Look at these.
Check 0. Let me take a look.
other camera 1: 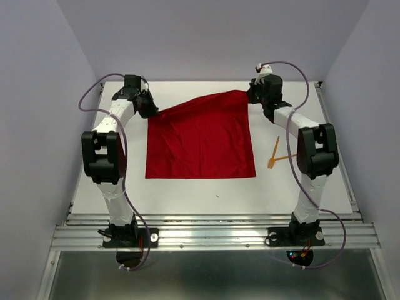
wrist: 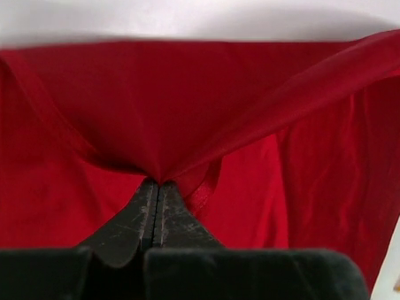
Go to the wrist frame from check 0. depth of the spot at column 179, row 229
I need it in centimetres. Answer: 8.9 cm
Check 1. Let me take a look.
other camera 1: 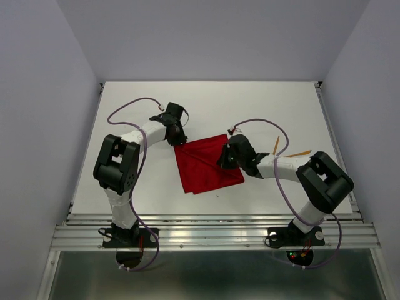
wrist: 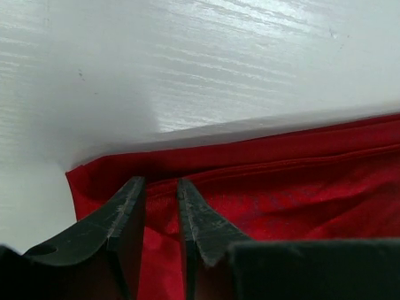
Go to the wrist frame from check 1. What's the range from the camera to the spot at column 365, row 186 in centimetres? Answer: 21.6 cm
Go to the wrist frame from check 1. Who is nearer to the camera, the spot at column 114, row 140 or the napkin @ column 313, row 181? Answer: the spot at column 114, row 140
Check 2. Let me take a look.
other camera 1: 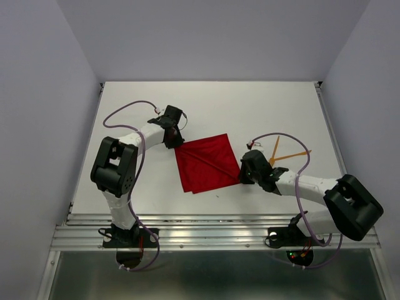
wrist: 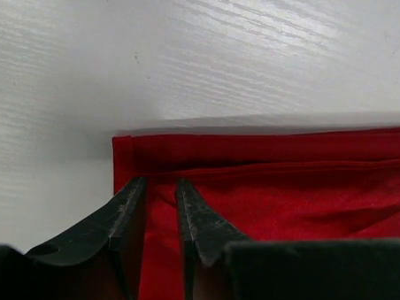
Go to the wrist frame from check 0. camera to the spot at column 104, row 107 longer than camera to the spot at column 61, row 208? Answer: no
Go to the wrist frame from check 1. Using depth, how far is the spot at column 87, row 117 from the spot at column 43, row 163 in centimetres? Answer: 3.0 cm
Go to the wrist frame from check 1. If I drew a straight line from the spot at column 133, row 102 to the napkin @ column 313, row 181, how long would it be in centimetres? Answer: 11.2 cm
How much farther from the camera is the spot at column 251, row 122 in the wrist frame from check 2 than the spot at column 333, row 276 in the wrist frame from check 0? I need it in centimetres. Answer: 13.8 cm
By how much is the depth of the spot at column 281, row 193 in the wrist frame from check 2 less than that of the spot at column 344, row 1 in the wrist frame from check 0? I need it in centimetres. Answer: 11.1 cm
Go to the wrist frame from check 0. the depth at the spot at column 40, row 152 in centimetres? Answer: 20.3 cm
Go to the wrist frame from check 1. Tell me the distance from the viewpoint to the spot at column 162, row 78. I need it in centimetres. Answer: 15.4 cm
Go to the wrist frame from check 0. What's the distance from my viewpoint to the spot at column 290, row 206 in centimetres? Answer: 33.2 cm
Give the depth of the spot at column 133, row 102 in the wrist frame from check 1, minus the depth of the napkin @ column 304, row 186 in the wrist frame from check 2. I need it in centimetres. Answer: -4.0 cm
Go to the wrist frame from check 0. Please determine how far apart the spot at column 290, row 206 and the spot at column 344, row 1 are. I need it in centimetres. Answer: 18.7 cm
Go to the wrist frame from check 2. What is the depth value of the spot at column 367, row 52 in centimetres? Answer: 17.2 cm
